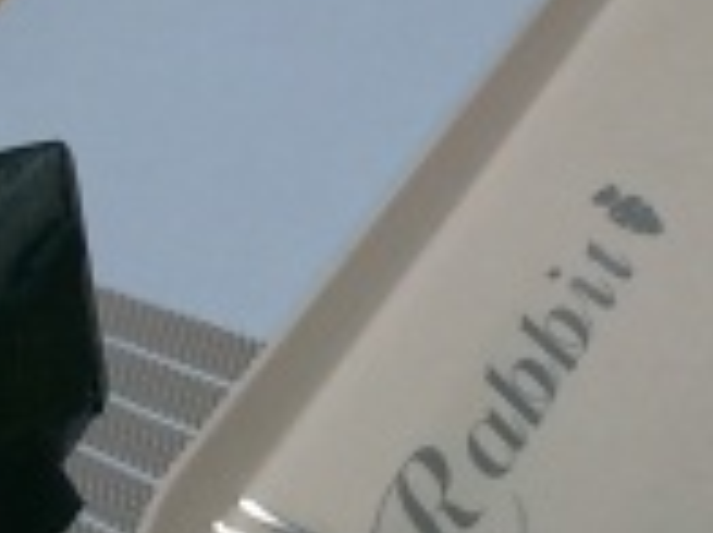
As for the spot at (x=585, y=171) and the spot at (x=405, y=35), the farther away is the spot at (x=405, y=35).
As for the spot at (x=525, y=171) and the spot at (x=568, y=350), the farther away is the spot at (x=525, y=171).
As for the spot at (x=634, y=345) and the spot at (x=421, y=193), the farther away is the spot at (x=421, y=193).
Along the camera's viewing axis, the spot at (x=220, y=459) is 23 cm out.
Taking depth into account, the spot at (x=405, y=35) and the spot at (x=220, y=459) are 15 cm apart.
